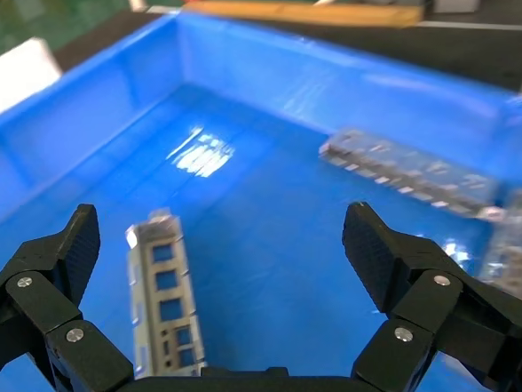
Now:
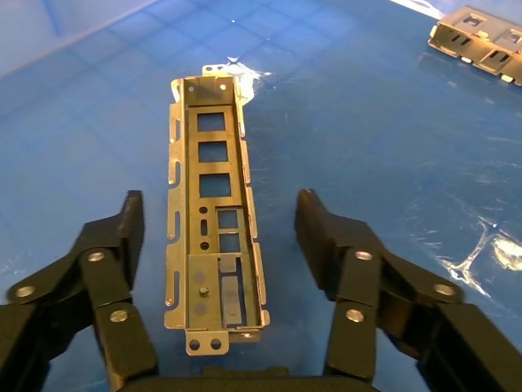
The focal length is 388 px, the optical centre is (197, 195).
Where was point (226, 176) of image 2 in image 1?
[179, 300]
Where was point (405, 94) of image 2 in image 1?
[308, 204]
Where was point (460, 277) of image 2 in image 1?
hidden
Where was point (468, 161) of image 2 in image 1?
hidden
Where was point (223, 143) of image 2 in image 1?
[174, 271]
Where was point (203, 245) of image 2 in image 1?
[167, 364]
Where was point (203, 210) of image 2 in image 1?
[164, 333]
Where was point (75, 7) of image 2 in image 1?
[41, 162]
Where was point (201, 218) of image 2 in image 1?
[163, 340]
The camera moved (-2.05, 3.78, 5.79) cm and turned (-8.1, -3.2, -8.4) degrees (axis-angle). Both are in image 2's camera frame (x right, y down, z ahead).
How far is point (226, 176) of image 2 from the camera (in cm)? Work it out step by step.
Same point in image 1: (179, 300)
Lens distortion: small
With the camera's turn undone = (179, 300) rotated by (8.1, 3.2, 8.4) degrees = (190, 241)
Parallax in y = 241 − 176 = 65 px
Pixels from centre = 241 − 195 = 46 px
Depth = (focal length × move down − pixels from centre × move ahead) ÷ parallax = (388 × 3.78 − 46 × 5.79) ÷ 65 = (1466.64 − 266.34) ÷ 65 = 1200.3 ÷ 65 = 18.5 cm
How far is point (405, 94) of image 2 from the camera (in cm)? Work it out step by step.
Same point in image 1: (308, 204)
Lens distortion: small
With the camera's turn undone = (308, 204) rotated by (8.1, 3.2, 8.4) degrees = (334, 167)
Parallax in y = 167 − 94 = 73 px
Pixels from centre = 167 − 195 = -28 px
Depth = (focal length × move down − pixels from centre × move ahead) ÷ parallax = (388 × 3.78 − (-28) × 5.79) ÷ 73 = (1466.64 − (-162.12)) ÷ 73 = 1628.76 ÷ 73 = 22.3 cm
